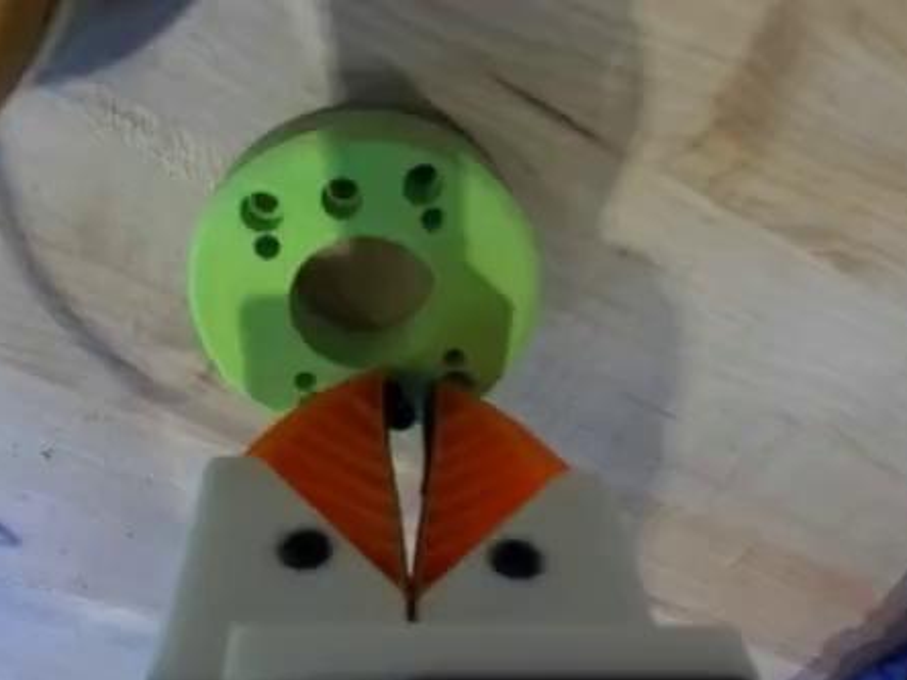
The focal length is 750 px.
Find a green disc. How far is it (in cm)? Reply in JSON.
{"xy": [370, 176], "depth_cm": 17.0}
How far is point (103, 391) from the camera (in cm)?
22.5
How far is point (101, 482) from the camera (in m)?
0.245
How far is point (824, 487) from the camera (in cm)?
25.0
